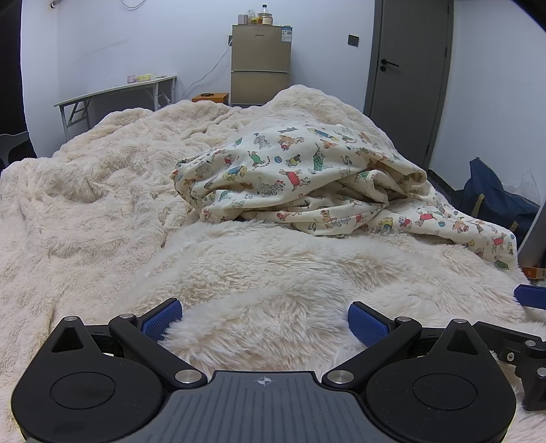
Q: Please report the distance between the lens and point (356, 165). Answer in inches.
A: approximately 9.5 in
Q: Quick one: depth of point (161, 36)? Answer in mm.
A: approximately 1389 mm
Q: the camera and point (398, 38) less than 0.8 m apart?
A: no
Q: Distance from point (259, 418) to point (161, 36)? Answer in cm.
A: approximately 223.2 cm
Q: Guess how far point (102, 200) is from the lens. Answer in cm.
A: approximately 49.4 cm
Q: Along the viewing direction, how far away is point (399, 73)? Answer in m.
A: approximately 1.435 m
